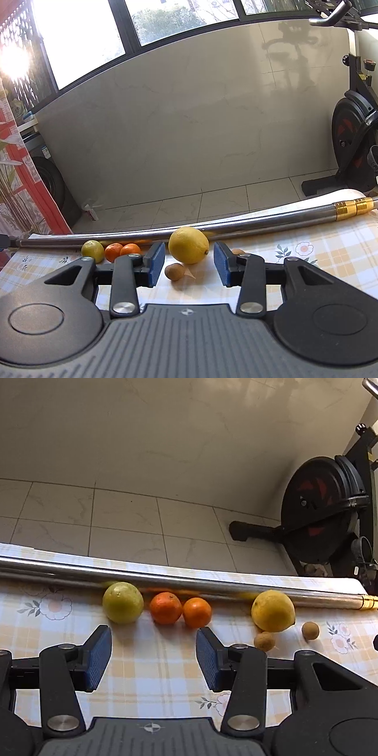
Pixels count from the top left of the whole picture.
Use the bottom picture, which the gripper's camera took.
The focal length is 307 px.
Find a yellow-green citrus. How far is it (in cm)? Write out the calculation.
Position in the image: (123, 602)
Opposite edges: (102, 603), (144, 603)
Apparent size = 144 − 102 = 42 px
True size ≈ 4.5 cm
Depth = focal length × true size ÷ apparent size = 307 × 4.5 ÷ 42 = 32.9 cm
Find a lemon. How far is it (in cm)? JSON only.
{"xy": [273, 611], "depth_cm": 34.9}
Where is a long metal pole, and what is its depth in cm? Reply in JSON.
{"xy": [92, 572], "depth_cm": 34.6}
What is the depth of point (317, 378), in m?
0.977
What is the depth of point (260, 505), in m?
1.450
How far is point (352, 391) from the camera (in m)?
1.008
